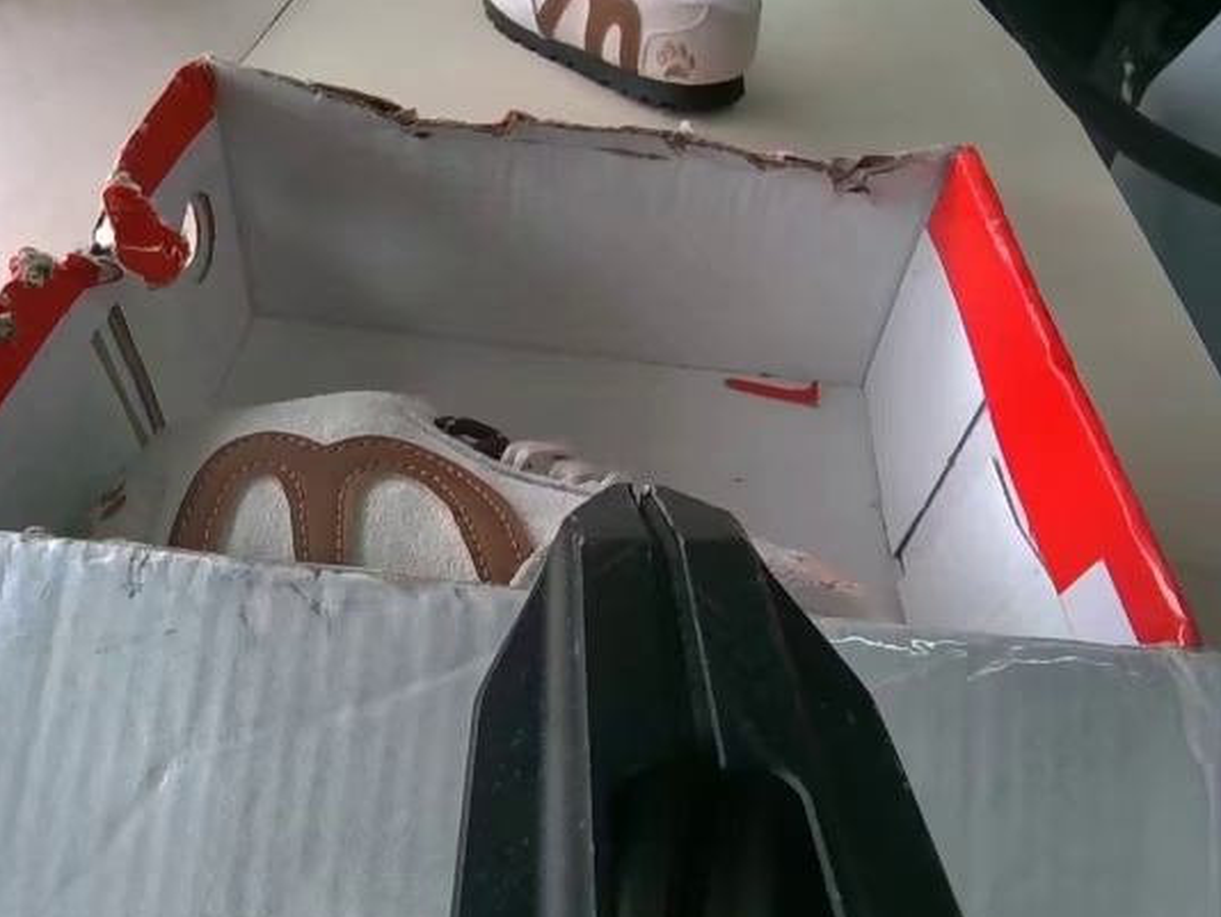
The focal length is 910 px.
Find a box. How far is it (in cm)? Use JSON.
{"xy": [817, 346], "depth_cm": 24.0}
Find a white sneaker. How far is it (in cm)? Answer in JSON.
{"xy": [680, 1], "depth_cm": 32.7}
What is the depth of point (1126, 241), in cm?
32.2
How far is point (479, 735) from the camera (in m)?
0.074
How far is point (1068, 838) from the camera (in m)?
0.100
